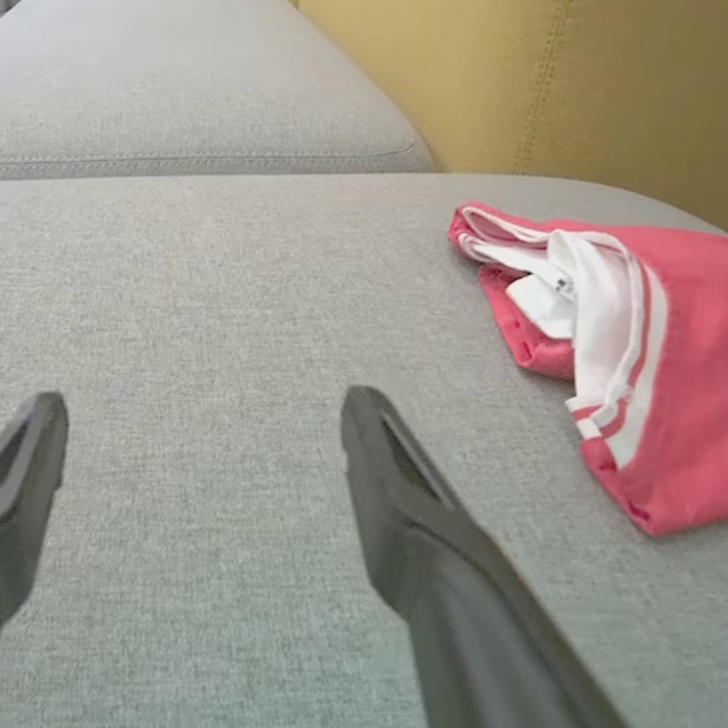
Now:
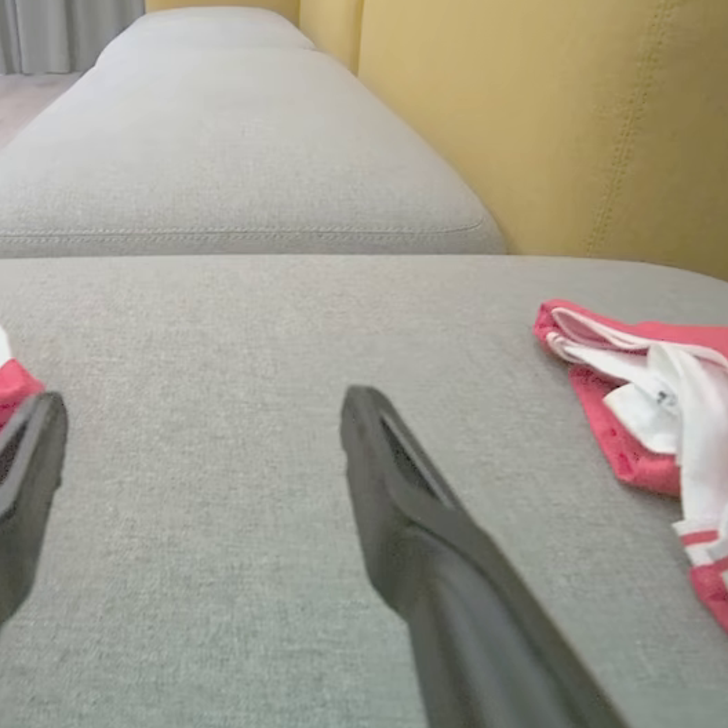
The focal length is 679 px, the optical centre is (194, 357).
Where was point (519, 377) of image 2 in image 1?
[430, 277]
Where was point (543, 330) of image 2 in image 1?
[456, 232]
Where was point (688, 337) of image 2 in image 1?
[589, 228]
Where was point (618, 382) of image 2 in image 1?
[520, 274]
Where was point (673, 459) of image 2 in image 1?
[569, 343]
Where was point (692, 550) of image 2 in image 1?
[582, 425]
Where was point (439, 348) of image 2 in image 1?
[355, 253]
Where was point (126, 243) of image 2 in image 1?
[53, 171]
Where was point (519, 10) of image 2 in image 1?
out of view
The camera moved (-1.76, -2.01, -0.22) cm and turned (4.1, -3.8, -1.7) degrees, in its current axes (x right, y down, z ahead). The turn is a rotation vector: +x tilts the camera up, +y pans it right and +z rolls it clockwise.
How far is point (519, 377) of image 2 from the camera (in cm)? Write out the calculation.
In image 1: (430, 277)
Lens distortion: small
Corrected for the turn = (430, 277) rotated by (-4.1, 3.8, 1.7) degrees = (482, 332)
Disparity in y = 332 - 377 = -45 px
Pixels from centre = 332 - 357 = -25 px
Depth = (focal length * move down - pixels from centre * move ahead) / disparity = (679 * (-2.01) - (-25) * (-0.22)) / (-45) = (-1364.79 - 5.5) / (-45) = -1370.29 / (-45) = 30.5 cm
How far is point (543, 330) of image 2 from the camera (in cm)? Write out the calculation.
In image 1: (456, 232)
Lens distortion: small
Corrected for the turn = (456, 232) rotated by (-4.1, 3.8, 1.7) degrees = (509, 287)
Disparity in y = 287 - 330 = -43 px
Pixels from centre = 287 - 357 = -70 px
Depth = (focal length * move down - pixels from centre * move ahead) / disparity = (679 * (-2.01) - (-70) * (-0.22)) / (-43) = (-1364.79 - 15.4) / (-43) = -1380.19 / (-43) = 32.1 cm
